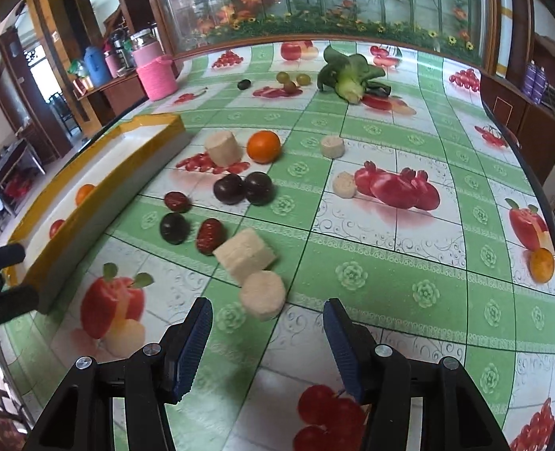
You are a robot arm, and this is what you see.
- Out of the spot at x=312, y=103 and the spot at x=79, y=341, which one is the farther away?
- The spot at x=312, y=103
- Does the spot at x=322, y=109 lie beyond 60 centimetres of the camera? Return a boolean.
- False
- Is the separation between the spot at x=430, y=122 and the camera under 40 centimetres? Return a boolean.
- True
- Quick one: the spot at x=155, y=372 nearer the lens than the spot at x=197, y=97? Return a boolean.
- True
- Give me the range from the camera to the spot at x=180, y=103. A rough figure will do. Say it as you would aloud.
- Forty-two centimetres
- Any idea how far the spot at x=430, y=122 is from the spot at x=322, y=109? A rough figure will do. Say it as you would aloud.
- Sixteen centimetres
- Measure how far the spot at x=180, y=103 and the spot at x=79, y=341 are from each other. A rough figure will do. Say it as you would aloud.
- Forty-four centimetres
